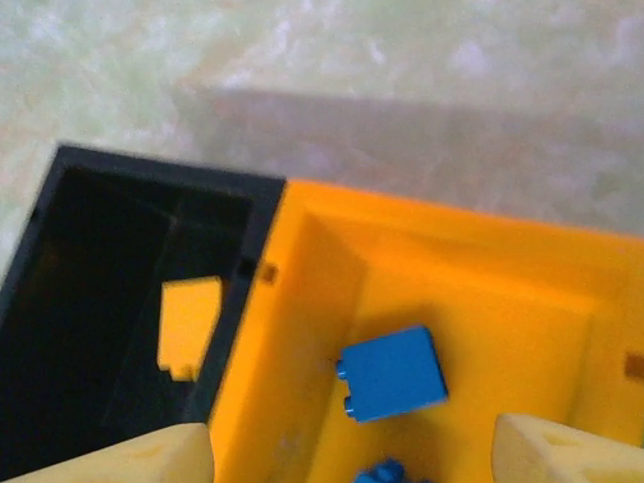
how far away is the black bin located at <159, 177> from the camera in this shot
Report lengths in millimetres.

The camera is 201 millimetres from the black bin located at <159, 177>.

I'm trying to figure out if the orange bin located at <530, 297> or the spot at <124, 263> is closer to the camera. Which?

The orange bin located at <530, 297> is in front.

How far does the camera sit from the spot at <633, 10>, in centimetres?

The spot at <633, 10> sits about 22.7 centimetres away.

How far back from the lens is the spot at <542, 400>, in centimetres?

The spot at <542, 400> sits about 19.5 centimetres away.

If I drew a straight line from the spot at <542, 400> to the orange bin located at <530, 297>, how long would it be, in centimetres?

~4.1 centimetres

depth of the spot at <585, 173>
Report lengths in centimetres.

Its depth is about 21.5 centimetres.

